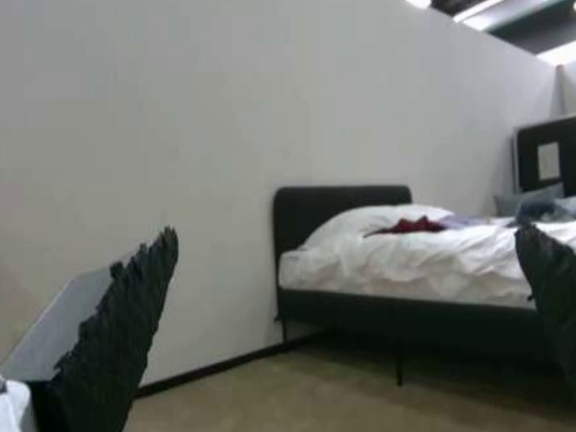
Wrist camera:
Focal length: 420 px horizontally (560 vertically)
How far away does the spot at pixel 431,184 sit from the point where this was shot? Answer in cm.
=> About 389 centimeters.
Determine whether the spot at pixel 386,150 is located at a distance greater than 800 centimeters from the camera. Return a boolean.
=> False
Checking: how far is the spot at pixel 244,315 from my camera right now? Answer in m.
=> About 2.64 meters.
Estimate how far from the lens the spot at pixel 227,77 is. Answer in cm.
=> About 267 centimeters.
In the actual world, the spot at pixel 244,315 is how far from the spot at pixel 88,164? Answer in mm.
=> About 1077 millimeters.
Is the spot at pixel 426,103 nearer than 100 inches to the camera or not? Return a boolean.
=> False
